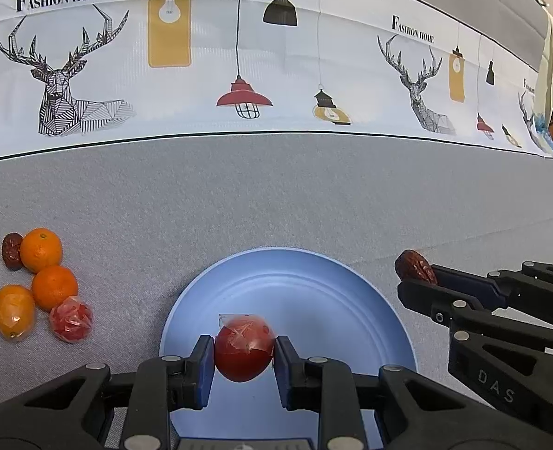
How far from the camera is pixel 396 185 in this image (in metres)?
0.446

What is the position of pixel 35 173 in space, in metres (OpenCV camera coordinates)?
(-0.252, -0.062, 0.298)

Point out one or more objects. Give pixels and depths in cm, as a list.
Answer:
- printed white cloth (210, 66): 44.7 cm
- dark date (10, 250): 22.1 cm
- wrapped red fruit (72, 319): 19.6 cm
- blue plate (303, 289): 29.0 cm

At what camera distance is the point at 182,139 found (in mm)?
389

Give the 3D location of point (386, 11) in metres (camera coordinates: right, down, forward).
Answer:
(0.211, -0.401, 0.533)

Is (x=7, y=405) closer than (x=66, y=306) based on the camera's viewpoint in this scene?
Yes

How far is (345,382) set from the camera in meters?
0.088

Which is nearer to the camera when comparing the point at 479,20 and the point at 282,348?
the point at 282,348

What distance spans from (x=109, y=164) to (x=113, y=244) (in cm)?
10.7

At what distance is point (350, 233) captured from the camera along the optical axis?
362 mm

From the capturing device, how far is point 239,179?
36.9cm

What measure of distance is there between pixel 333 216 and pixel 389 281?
9.2cm

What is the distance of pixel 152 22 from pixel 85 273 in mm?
354

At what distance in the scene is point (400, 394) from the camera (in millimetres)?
76

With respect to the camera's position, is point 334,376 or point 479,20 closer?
point 334,376

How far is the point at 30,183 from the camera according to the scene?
288 mm

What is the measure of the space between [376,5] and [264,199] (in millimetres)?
454

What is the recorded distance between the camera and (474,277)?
0.177 metres
